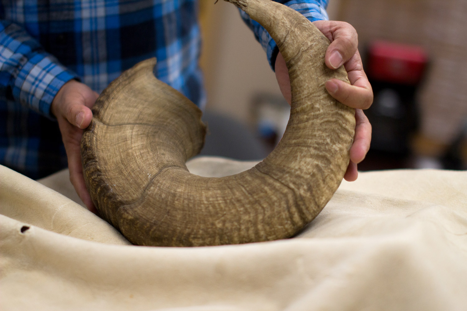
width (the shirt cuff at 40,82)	9.5 centimetres
